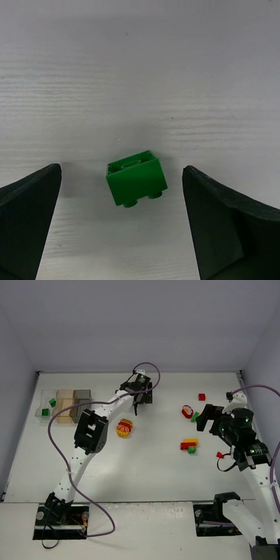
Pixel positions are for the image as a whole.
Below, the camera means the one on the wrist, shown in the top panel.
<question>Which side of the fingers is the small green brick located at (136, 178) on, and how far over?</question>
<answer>right: 0.4 inches</answer>
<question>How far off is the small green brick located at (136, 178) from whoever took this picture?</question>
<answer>5.0 inches</answer>
